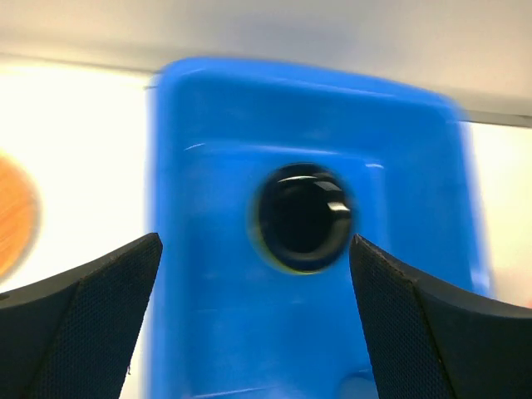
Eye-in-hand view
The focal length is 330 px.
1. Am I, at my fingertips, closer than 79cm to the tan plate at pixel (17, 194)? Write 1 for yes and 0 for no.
1
